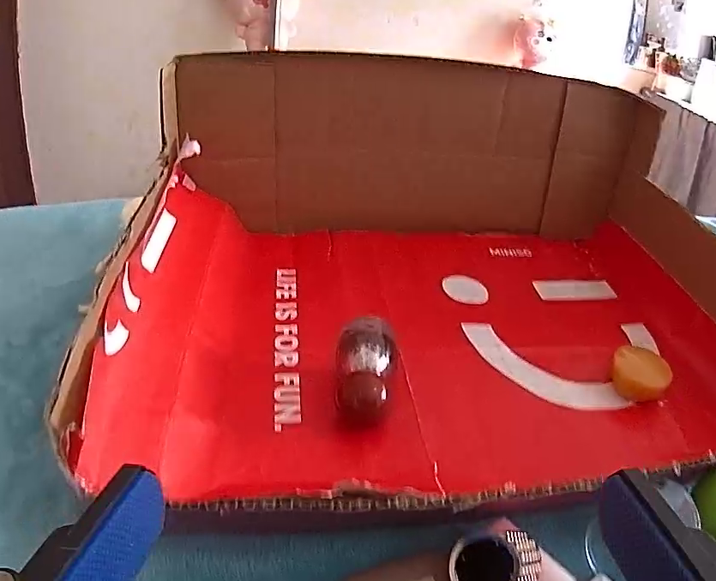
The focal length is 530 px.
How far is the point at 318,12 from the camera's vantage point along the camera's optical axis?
4.034 ft

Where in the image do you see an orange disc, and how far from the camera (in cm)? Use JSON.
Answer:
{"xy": [640, 372], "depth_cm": 26.4}

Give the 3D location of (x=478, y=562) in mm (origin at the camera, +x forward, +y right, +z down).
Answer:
(159, 40, 92)

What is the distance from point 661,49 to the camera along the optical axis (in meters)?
1.39

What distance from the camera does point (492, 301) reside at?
34.6 cm

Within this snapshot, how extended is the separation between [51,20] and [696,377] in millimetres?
1529

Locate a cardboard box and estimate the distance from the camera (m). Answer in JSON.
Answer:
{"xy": [435, 152], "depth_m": 0.379}

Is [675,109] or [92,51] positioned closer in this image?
[92,51]

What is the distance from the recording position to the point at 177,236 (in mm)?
318

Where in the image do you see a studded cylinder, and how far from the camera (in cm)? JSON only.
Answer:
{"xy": [495, 567], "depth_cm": 15.5}

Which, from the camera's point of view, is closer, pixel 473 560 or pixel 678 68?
pixel 473 560

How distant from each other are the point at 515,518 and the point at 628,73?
5.495ft

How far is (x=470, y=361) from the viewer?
0.29 metres

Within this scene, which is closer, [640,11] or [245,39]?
[245,39]

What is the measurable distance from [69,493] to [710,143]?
1.56 metres

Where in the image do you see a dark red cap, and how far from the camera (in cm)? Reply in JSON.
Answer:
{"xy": [366, 374], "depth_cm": 23.7}

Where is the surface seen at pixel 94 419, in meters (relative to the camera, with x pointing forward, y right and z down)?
(0.183, -0.102, 0.048)

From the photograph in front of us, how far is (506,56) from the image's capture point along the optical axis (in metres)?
1.36

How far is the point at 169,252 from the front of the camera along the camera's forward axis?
0.30m

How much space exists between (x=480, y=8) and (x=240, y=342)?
1.34m

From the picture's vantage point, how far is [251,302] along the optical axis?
320mm
